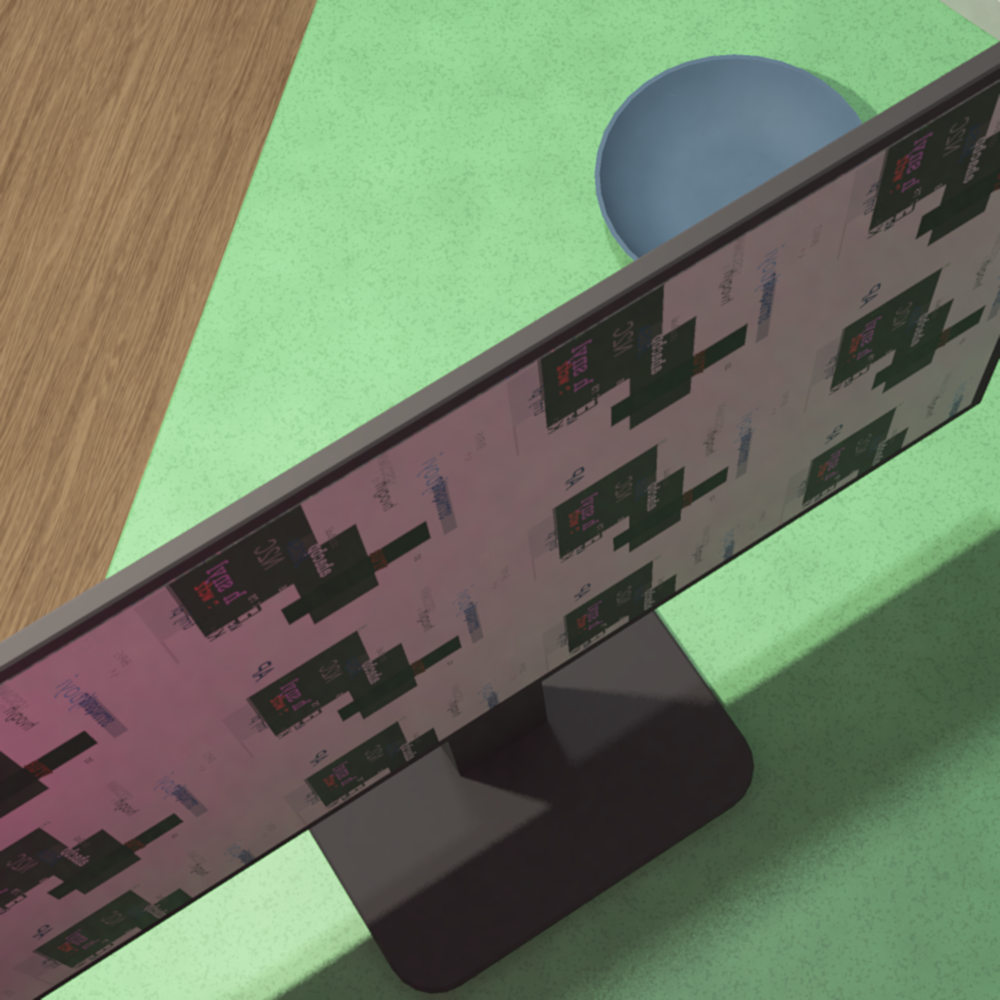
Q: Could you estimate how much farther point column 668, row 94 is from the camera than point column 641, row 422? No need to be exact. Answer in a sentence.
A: Taking point column 641, row 422 as the reference, point column 668, row 94 is farther away by 0.45 m.
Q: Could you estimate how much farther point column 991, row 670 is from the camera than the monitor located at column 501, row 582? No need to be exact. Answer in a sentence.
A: Taking the monitor located at column 501, row 582 as the reference, point column 991, row 670 is farther away by 0.27 m.
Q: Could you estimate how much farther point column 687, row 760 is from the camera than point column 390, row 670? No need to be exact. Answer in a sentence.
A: Taking point column 390, row 670 as the reference, point column 687, row 760 is farther away by 0.24 m.
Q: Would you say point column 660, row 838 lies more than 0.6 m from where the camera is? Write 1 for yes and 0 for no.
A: 1
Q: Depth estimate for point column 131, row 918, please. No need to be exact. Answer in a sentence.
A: From the lens, point column 131, row 918 is about 0.83 m away.
